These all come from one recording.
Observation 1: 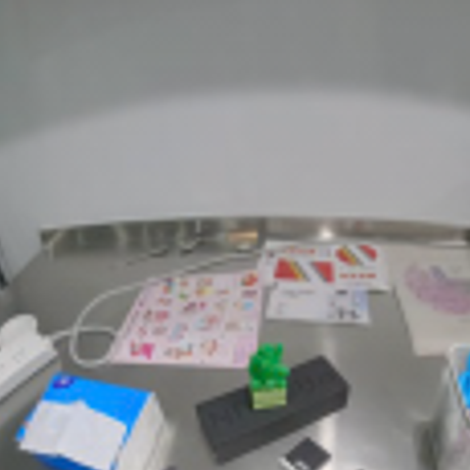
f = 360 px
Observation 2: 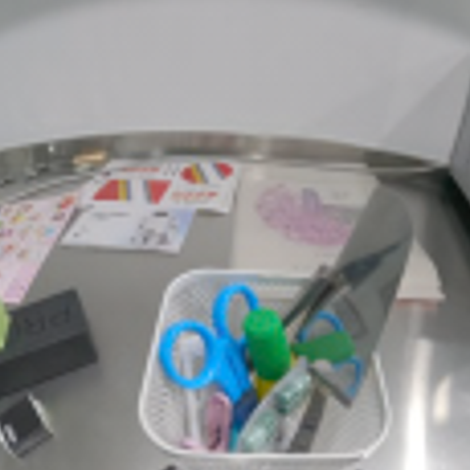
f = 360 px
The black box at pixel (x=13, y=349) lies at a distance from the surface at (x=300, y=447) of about 217mm.
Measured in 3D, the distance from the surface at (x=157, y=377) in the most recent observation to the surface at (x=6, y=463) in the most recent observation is 176mm.
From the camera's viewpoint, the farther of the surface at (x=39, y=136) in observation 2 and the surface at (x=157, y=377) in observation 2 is the surface at (x=39, y=136) in observation 2.
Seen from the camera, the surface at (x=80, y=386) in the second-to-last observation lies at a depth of 342mm.
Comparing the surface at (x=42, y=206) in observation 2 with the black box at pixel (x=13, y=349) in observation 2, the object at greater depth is the surface at (x=42, y=206) in observation 2.
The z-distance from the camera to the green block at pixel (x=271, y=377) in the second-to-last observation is 310mm.
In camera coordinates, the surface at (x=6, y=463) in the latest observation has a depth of 180mm.
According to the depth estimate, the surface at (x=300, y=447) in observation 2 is 160mm from the camera.
